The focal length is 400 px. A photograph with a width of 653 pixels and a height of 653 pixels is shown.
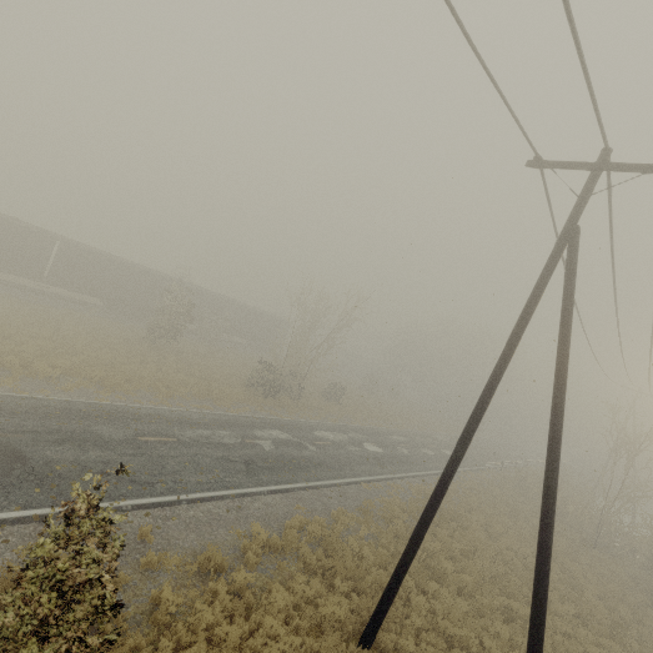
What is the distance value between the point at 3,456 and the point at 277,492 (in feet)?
28.1

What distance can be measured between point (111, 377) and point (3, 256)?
17692 millimetres

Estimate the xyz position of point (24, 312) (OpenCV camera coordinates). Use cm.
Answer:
(-1945, -79, 2619)

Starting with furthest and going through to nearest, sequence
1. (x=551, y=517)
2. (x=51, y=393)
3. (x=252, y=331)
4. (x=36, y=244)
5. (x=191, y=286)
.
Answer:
(x=252, y=331) → (x=191, y=286) → (x=36, y=244) → (x=51, y=393) → (x=551, y=517)

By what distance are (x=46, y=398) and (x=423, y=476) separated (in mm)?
20524

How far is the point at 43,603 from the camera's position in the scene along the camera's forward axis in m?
4.80

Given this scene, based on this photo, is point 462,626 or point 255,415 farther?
point 255,415

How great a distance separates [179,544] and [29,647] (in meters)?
5.83

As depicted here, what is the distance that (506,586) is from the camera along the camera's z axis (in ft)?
46.4

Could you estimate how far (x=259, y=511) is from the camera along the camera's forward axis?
1338 centimetres

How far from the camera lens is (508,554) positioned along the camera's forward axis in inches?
664

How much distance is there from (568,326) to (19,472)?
13.5 m

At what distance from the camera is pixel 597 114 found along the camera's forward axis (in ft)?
24.0

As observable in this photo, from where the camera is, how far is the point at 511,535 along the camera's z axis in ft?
65.7

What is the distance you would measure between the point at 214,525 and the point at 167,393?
35.7 feet

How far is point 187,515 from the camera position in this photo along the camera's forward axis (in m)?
11.7

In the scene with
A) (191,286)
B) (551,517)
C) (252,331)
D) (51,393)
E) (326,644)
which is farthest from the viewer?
(252,331)

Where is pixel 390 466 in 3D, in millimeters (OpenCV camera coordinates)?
(3865, 8481, 23711)

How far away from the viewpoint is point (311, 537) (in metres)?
12.4

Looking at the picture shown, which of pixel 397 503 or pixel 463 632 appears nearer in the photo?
pixel 463 632

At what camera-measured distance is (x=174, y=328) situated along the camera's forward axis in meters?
30.7
